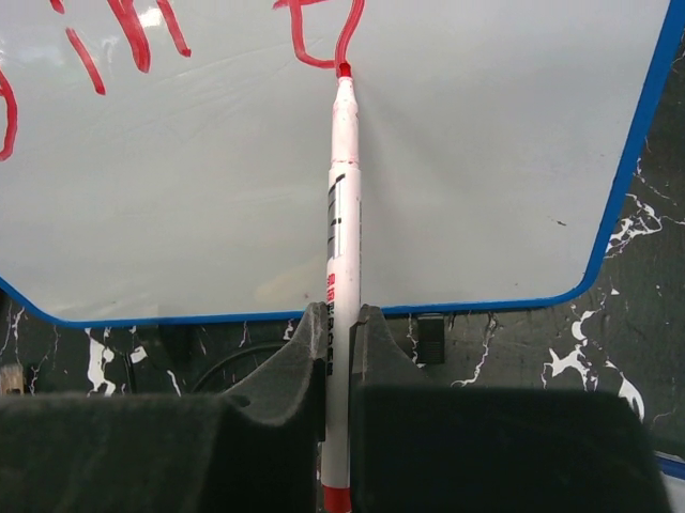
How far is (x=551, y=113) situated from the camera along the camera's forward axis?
0.14 meters

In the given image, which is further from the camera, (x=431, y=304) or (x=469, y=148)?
(x=431, y=304)

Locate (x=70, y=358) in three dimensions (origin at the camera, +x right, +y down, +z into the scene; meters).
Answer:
(-0.171, 0.065, 0.301)

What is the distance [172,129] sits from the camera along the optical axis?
0.557 ft

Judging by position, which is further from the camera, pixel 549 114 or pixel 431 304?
pixel 431 304

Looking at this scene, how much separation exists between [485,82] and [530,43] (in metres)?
0.02

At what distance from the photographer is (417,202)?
0.18m

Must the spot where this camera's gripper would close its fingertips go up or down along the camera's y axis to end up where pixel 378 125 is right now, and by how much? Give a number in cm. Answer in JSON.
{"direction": "up", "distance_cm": 6.3}

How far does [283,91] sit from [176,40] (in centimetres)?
3.4

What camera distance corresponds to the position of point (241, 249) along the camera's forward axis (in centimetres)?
21.6

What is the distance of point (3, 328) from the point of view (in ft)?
1.03

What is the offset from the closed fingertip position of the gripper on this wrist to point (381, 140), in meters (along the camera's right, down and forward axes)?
(0.012, -0.059, 0.011)

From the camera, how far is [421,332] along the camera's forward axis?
9.88 inches

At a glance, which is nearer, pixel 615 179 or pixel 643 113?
pixel 643 113

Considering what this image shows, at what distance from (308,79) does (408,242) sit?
81mm

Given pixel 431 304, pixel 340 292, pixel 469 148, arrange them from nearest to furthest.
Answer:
pixel 340 292
pixel 469 148
pixel 431 304

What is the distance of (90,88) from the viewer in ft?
0.52

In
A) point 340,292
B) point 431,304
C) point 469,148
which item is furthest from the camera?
point 431,304

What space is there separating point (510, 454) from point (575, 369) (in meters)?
0.24

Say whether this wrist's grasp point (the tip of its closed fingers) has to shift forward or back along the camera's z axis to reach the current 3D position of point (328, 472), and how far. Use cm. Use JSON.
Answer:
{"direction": "back", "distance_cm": 4.8}

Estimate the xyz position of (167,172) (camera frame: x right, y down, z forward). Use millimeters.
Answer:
(-68, -33, 185)

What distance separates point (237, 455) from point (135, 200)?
177 millimetres

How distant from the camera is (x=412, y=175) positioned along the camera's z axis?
0.560 ft

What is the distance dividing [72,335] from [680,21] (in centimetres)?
34.0

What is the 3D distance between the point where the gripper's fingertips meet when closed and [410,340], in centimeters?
11.9

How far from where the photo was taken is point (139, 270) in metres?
0.24

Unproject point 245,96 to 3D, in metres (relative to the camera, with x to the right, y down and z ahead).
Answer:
(-0.032, -0.053, 0.156)
